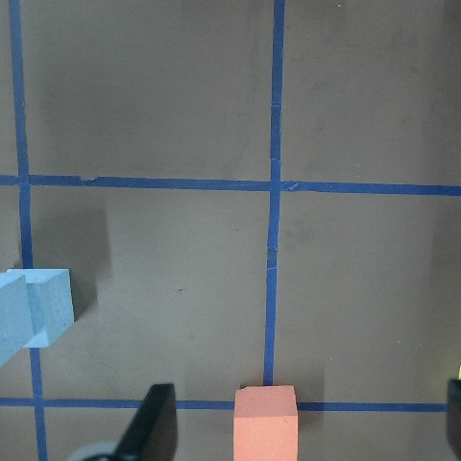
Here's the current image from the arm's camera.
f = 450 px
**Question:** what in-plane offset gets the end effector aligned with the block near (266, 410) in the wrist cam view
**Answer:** Slide 0.022 m left and 0.148 m down.

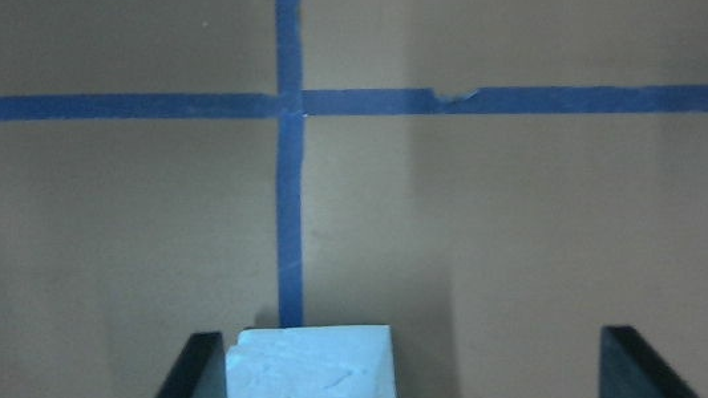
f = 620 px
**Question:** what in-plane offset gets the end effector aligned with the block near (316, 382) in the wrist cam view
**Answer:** Slide 0.027 m left and 0.035 m down.

